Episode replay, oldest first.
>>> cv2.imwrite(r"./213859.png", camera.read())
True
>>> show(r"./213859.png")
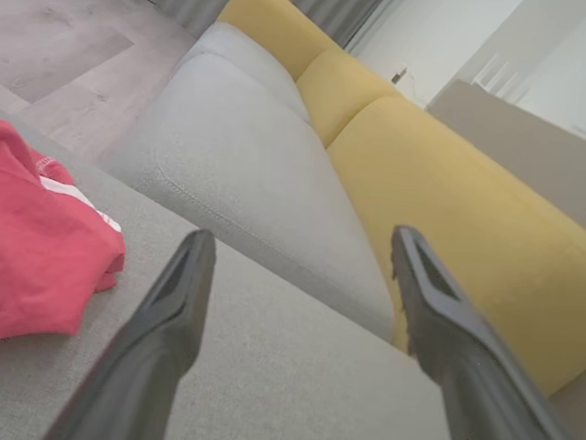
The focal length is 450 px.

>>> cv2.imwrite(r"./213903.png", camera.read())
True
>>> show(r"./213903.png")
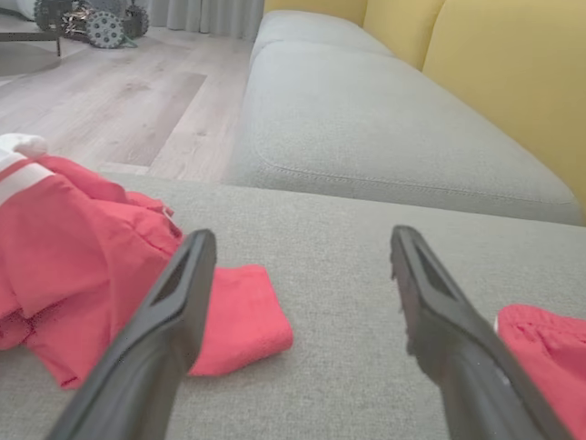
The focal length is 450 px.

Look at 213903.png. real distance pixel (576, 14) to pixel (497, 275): 0.76m.
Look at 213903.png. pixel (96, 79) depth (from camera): 1.99m.
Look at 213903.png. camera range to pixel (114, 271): 0.22m.
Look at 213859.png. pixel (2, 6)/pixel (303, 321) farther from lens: Pixel (2, 6).
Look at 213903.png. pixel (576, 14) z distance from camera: 0.84m.
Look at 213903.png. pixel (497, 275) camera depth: 0.38m.
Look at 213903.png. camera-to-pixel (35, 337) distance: 0.24m.
